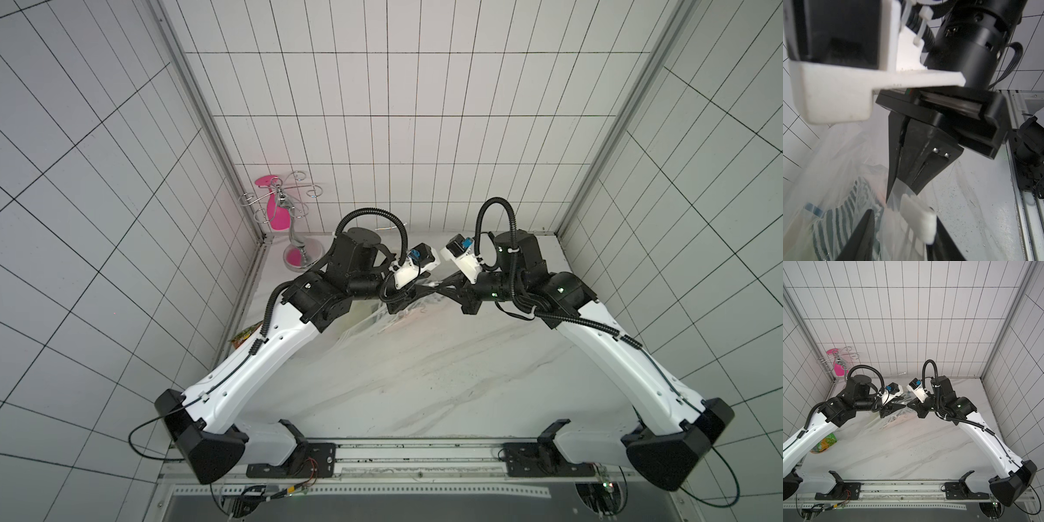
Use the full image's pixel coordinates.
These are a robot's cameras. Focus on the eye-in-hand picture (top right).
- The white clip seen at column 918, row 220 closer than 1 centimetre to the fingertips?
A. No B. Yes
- A.
